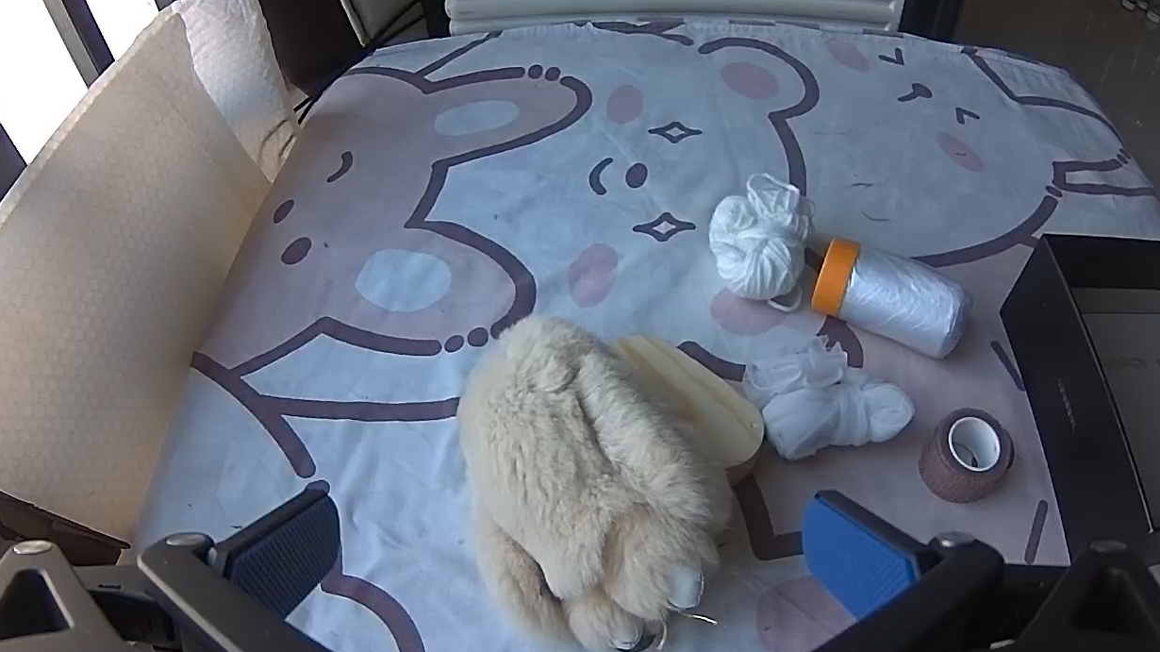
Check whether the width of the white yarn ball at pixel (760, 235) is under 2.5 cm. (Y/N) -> N
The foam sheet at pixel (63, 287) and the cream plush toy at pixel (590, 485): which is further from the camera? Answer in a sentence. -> For the foam sheet at pixel (63, 287) versus the cream plush toy at pixel (590, 485), the deeper object is the foam sheet.
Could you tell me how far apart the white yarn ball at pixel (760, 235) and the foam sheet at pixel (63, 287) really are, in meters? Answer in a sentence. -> The distance from the white yarn ball at pixel (760, 235) to the foam sheet at pixel (63, 287) is 0.410 m.
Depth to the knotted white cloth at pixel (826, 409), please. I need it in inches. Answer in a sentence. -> The knotted white cloth at pixel (826, 409) has a depth from the camera of 12.3 in.
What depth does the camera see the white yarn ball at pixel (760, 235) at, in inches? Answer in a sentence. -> The z-distance from the camera to the white yarn ball at pixel (760, 235) is 14.7 in.
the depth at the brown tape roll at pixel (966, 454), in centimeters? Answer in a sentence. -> The camera sees the brown tape roll at pixel (966, 454) at a depth of 31.1 cm.
